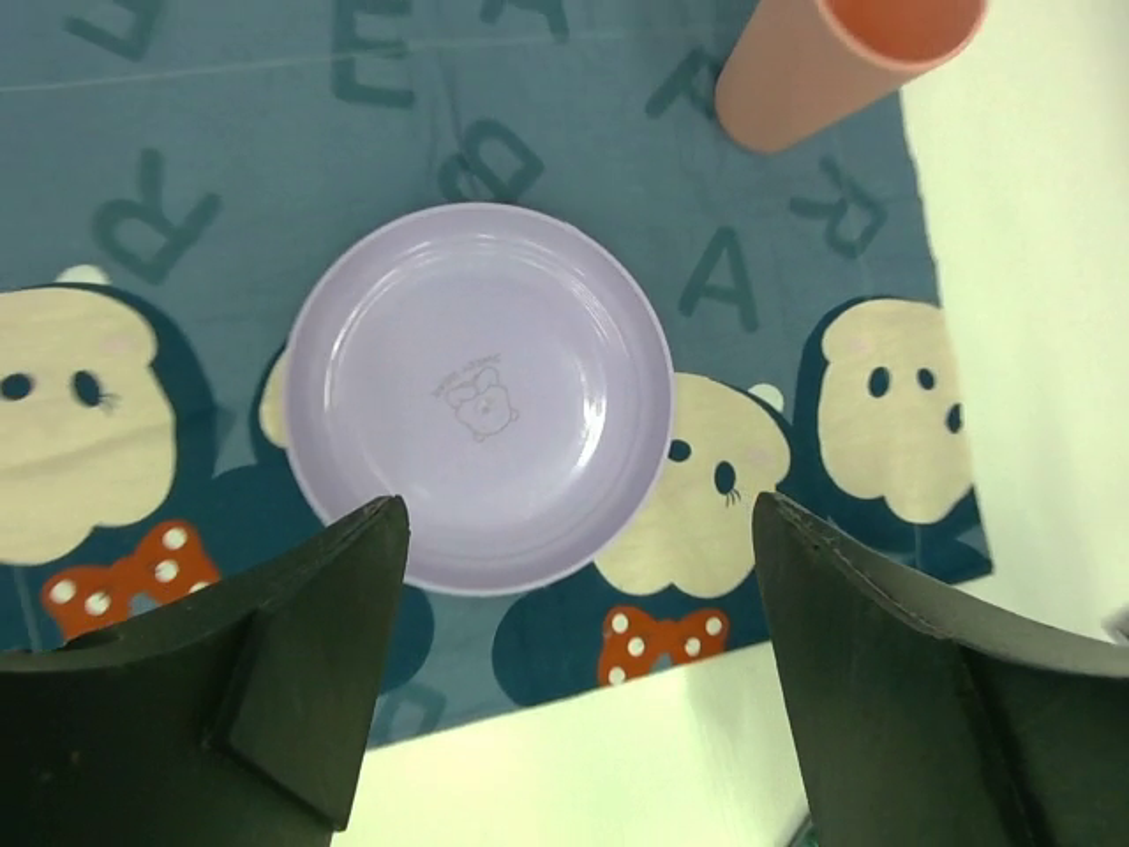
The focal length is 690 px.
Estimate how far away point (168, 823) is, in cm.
6.9
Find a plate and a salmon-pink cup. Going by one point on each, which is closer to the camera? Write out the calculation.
Plate: pixel (480, 374), depth ≈ 37.1 cm
Salmon-pink cup: pixel (808, 62), depth ≈ 30.9 cm
Comparison: 30.9 < 37.1
Closer to the camera: salmon-pink cup
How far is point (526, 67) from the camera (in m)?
0.380
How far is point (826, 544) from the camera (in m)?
0.111
